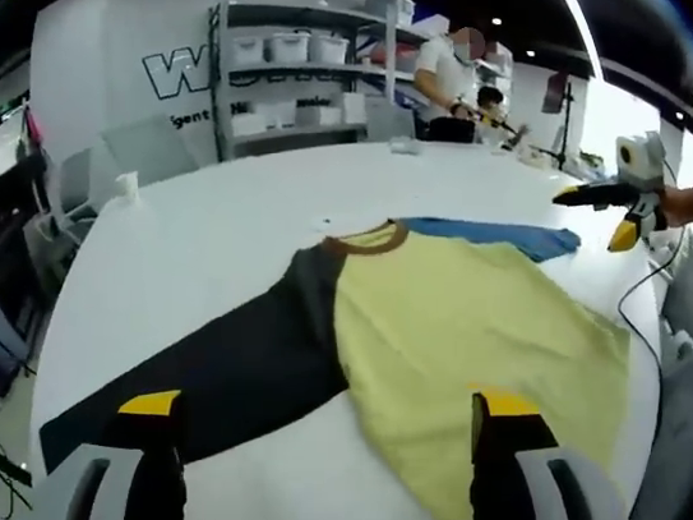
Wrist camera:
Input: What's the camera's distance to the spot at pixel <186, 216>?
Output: about 45.8 cm
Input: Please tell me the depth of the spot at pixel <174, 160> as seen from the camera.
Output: about 91.9 cm
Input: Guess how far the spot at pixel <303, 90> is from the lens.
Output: about 234.6 cm
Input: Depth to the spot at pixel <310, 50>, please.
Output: about 169.5 cm
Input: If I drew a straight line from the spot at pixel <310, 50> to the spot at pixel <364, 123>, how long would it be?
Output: about 84.6 cm
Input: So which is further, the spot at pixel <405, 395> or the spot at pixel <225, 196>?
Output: the spot at pixel <225, 196>
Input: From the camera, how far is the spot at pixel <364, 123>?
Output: about 227.7 cm
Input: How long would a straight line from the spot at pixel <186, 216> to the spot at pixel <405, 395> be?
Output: about 48.6 cm
